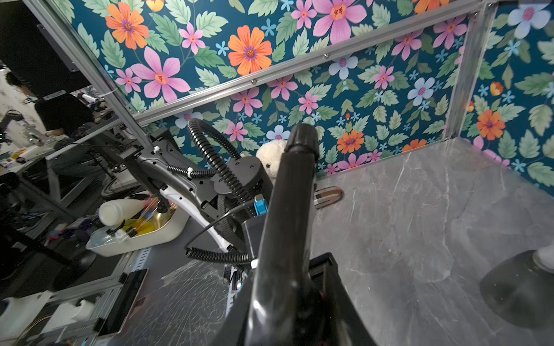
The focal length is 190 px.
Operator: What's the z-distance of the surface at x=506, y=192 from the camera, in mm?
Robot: Roughly 515 mm
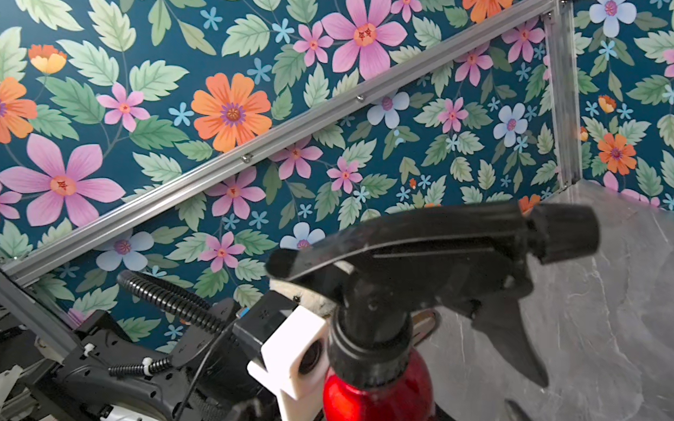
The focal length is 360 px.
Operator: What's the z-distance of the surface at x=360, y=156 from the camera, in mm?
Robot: Roughly 682 mm
